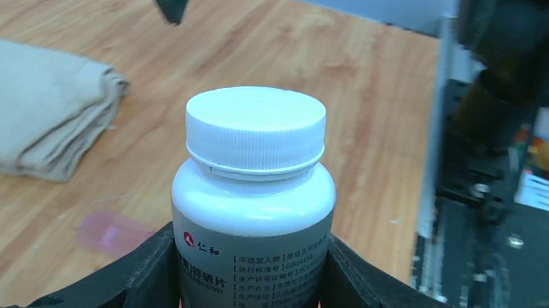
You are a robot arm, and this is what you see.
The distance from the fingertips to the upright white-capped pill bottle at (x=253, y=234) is 5 cm.
